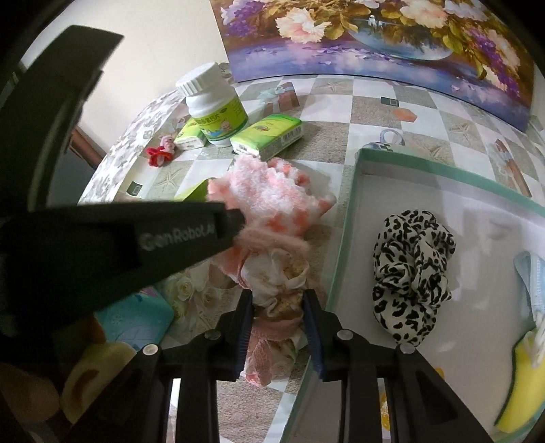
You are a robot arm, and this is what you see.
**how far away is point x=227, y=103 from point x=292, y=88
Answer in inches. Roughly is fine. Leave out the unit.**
6

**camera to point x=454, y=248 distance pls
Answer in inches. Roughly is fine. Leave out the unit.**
4

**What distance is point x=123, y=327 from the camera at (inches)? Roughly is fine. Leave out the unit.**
4

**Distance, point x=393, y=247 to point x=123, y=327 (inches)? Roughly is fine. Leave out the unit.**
8

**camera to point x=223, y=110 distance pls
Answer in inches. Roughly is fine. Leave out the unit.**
7

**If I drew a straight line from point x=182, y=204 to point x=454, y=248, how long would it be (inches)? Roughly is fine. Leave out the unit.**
6

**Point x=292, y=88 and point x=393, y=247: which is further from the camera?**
point x=292, y=88

